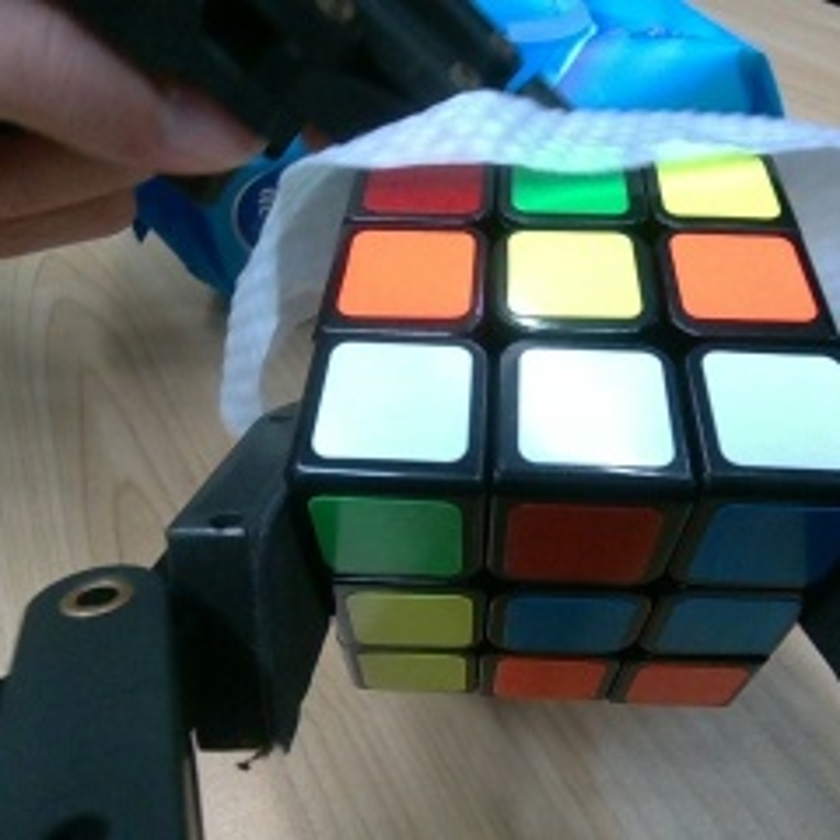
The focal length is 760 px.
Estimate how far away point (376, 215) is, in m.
0.09
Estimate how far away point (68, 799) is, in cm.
4.7
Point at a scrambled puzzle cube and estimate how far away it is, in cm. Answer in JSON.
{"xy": [593, 474], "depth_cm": 7.0}
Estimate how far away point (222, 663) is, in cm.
7.0
